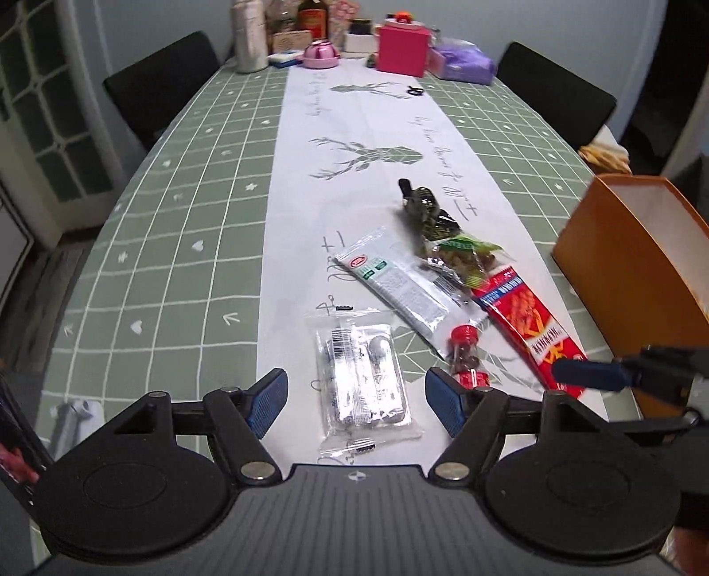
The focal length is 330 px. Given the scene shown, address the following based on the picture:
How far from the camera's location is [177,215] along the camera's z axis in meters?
0.34

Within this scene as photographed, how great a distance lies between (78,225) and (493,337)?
1.98 meters

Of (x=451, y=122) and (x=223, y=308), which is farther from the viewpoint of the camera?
(x=451, y=122)

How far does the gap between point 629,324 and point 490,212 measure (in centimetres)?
20.7

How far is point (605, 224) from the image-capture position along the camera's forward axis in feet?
0.79

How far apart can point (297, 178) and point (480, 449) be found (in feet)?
1.23

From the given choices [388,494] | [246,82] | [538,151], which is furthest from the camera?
[246,82]

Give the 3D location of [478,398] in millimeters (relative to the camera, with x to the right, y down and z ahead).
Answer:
(41, 34, 101)

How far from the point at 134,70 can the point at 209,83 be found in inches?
8.09

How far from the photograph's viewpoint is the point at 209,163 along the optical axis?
40.6 cm

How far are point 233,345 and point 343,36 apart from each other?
3.180ft

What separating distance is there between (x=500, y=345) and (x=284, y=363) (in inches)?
7.11

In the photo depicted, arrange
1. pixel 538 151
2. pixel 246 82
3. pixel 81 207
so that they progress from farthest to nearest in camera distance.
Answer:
pixel 81 207 > pixel 246 82 > pixel 538 151

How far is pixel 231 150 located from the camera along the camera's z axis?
42.6cm

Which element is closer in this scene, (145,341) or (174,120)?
(145,341)

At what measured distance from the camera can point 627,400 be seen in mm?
231

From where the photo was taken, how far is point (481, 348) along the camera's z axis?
26.2 centimetres

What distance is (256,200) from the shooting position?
0.36 m

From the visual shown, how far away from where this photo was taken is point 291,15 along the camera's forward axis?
2.280 ft

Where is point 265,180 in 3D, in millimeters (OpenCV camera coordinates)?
(-112, -144, 380)

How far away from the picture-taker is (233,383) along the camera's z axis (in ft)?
0.77

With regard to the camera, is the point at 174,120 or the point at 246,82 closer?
the point at 174,120

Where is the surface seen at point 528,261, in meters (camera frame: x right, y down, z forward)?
(0.186, -0.038, 0.321)
